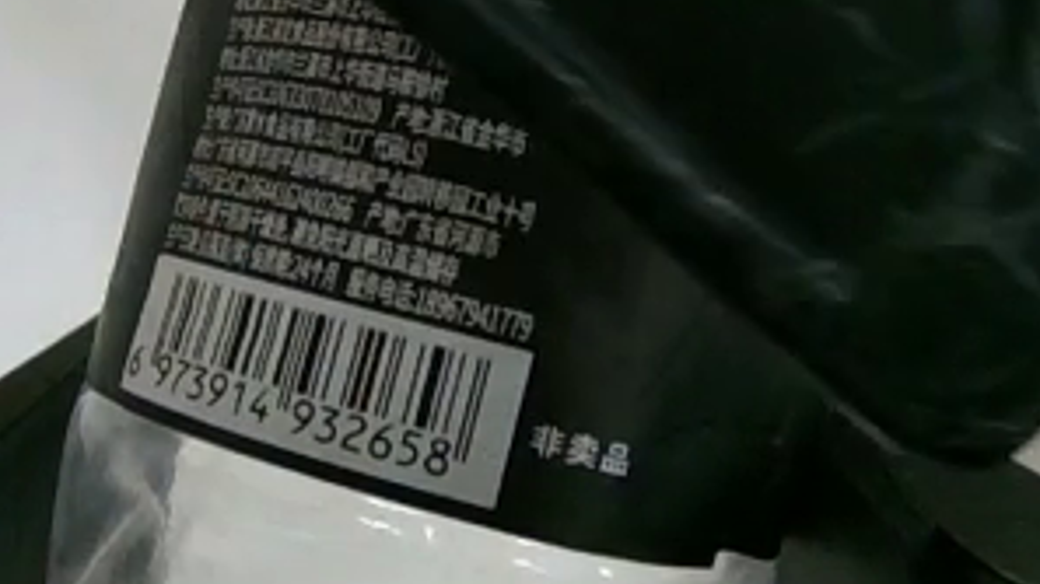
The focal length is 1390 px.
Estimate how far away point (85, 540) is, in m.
0.099
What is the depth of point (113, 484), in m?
0.096
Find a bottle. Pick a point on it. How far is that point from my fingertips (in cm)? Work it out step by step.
Where the fingertips would meet: at (445, 322), depth ≈ 14.9 cm
Bottle: at (442, 305), depth ≈ 8.9 cm
Forward = object depth − fingertip depth = 8.9 − 14.9 = -6.0 cm
Right of the fingertips ≈ 0.2 cm
Down from the fingertips ≈ -0.9 cm
Straight-line distance = √(forward² + right² + down²) = √((-6.0)² + 0.2² + (-0.9)²) = 6.1 cm
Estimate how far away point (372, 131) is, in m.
0.091
